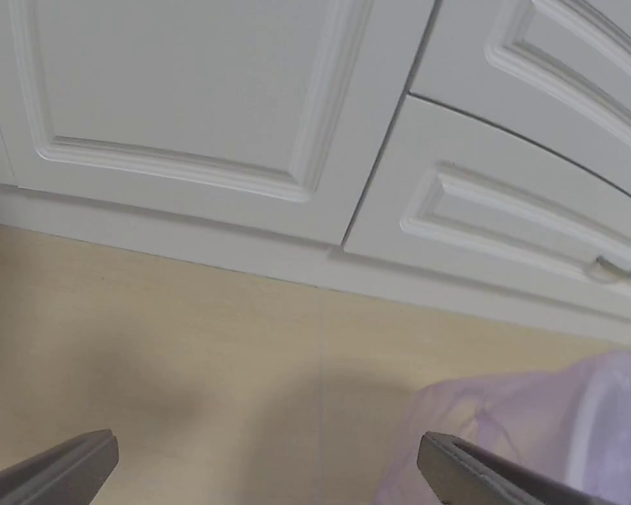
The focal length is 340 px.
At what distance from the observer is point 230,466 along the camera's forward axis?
0.845ft

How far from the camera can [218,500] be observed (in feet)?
0.763

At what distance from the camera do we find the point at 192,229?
373 mm

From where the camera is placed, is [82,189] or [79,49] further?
[82,189]

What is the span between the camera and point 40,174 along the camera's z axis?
0.300 metres

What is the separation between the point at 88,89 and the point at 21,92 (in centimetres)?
8.1

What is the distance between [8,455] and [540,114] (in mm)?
576

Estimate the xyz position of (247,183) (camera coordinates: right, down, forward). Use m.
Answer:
(-0.067, -0.070, 0.329)

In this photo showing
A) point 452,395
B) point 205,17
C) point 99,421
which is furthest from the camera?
point 452,395

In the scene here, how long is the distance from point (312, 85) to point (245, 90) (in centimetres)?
5.6

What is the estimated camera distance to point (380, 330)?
424 mm

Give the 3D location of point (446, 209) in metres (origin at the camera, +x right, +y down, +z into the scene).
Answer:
(0.139, -0.046, 0.350)

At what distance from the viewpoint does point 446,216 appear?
35.5 cm

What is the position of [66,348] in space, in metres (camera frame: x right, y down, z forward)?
(-0.258, 0.099, 0.282)

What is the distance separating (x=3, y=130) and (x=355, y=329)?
1.563 feet

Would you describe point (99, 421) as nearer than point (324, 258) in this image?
Yes

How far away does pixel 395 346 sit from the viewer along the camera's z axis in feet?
1.354

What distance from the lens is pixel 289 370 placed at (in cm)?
34.8

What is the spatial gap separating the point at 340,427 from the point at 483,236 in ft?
0.870

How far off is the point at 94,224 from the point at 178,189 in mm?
140

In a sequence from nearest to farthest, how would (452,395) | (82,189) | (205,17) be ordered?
(205,17)
(82,189)
(452,395)

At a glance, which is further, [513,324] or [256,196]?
[513,324]

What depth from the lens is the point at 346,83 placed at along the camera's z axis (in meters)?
0.264
